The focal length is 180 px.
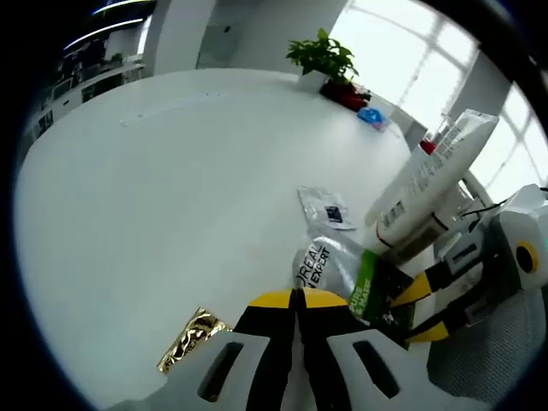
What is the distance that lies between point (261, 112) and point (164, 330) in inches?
16.31

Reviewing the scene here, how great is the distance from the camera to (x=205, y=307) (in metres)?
0.11

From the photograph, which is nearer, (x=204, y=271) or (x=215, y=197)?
(x=204, y=271)

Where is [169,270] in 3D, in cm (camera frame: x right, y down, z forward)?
(-9.5, 4.6, 11.2)

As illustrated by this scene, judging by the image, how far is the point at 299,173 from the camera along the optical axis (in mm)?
245

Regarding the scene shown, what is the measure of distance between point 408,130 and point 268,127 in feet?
4.77

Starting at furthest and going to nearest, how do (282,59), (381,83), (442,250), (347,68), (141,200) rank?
(282,59) > (381,83) > (347,68) > (442,250) > (141,200)

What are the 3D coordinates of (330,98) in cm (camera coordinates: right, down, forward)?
(20.7, -60.5, 83.0)

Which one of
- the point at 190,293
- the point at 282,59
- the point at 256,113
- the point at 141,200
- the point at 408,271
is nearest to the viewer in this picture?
the point at 190,293

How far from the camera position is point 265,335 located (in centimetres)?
6.1

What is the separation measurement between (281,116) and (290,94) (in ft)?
1.00

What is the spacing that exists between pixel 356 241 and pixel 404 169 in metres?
0.10

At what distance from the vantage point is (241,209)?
0.17 m

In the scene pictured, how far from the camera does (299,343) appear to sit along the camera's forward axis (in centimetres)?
10.7

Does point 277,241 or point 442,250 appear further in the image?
point 442,250

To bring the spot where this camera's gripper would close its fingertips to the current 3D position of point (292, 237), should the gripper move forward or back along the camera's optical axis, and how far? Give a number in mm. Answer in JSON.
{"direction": "forward", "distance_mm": 47}

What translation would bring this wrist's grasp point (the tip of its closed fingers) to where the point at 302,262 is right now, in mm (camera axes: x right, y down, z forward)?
(12, -6, 30)

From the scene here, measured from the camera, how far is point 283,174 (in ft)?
0.76

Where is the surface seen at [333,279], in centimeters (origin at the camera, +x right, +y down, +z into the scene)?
(3.7, 6.1, 15.1)

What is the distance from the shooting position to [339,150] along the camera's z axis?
0.35 meters

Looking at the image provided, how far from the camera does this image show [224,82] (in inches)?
19.96

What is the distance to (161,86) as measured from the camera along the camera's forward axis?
1.216 ft

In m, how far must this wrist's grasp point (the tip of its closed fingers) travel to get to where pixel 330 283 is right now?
0.04

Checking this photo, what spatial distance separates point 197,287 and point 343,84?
3.450 ft

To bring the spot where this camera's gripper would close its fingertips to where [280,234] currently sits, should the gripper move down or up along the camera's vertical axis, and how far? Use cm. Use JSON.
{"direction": "up", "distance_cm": 2.9}

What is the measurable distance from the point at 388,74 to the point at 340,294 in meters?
2.35

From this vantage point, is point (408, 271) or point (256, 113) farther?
point (256, 113)
